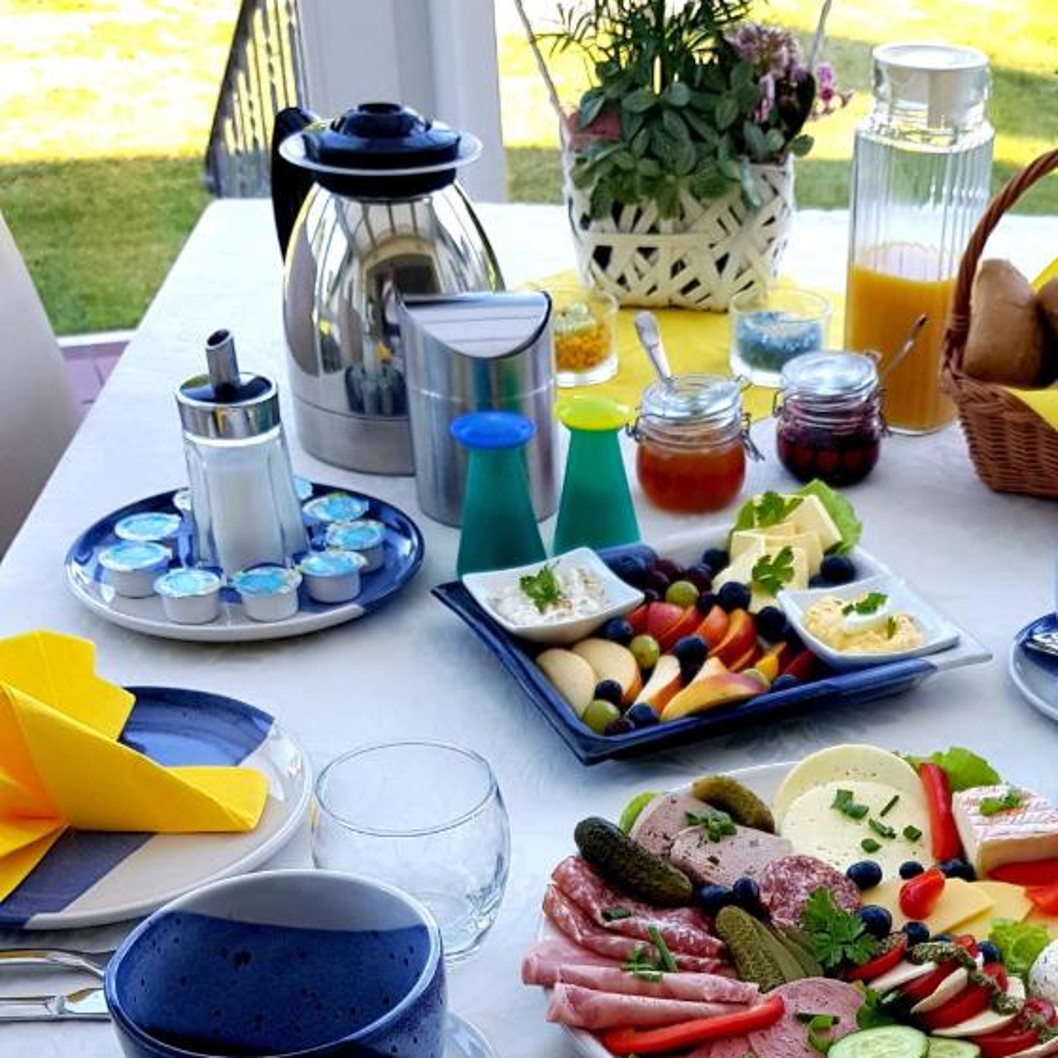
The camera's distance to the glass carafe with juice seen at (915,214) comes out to 1.75m.
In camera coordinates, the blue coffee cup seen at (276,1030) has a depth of 1.09m.
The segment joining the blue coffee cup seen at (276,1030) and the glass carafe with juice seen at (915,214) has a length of 0.84m.
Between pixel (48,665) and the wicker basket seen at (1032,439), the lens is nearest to pixel (48,665).
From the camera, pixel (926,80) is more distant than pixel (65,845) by 0.45m.
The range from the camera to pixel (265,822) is 1.28m.
